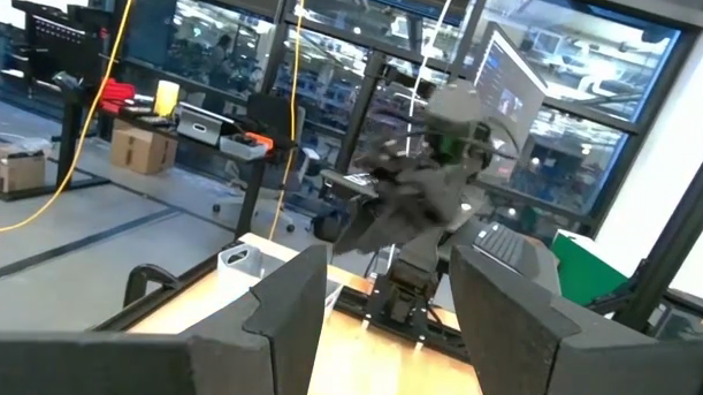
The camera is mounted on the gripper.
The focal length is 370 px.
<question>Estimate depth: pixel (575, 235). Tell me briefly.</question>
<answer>Looks like 2.99 m.</answer>
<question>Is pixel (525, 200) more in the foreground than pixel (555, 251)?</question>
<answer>No</answer>
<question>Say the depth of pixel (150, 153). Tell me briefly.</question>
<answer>That's 3.43 m.</answer>
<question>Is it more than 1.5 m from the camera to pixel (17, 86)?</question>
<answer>Yes</answer>
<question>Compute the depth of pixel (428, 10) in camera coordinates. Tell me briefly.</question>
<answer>It's 3.26 m away.</answer>
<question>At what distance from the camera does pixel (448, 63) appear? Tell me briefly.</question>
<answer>About 3.35 m.</answer>
